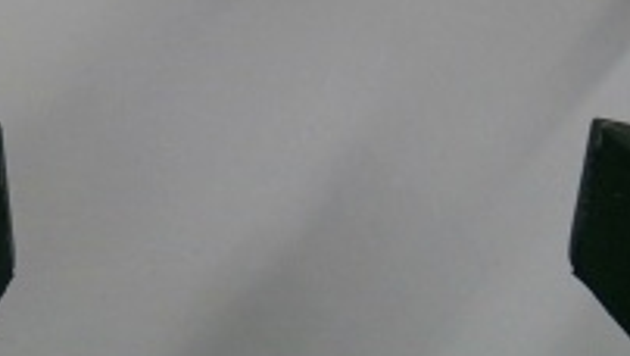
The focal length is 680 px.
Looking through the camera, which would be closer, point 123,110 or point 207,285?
point 207,285

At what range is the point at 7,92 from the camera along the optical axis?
19.1 cm

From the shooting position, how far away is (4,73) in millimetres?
194

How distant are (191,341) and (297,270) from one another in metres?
0.030

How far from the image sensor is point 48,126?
18.6cm

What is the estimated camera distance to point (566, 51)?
0.189 metres

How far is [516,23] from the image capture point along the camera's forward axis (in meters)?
0.193

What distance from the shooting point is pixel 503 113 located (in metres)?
0.182

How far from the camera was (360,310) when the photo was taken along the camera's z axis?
16.3 cm

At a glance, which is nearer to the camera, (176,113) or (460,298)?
(460,298)

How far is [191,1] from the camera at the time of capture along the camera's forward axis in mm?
202

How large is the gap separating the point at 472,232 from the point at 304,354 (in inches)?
1.94

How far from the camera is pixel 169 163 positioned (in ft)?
0.590

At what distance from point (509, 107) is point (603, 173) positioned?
89mm

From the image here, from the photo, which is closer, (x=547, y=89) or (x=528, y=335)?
(x=528, y=335)

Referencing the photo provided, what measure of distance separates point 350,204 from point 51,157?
0.083 m

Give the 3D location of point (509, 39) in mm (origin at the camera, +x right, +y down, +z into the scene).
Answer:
(52, -38, 191)

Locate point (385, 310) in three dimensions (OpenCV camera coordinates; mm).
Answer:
(15, 30, 163)

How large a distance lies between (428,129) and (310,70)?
3.6 cm

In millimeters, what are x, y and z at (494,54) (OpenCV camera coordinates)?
(48, -34, 189)

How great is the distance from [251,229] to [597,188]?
9.2 centimetres
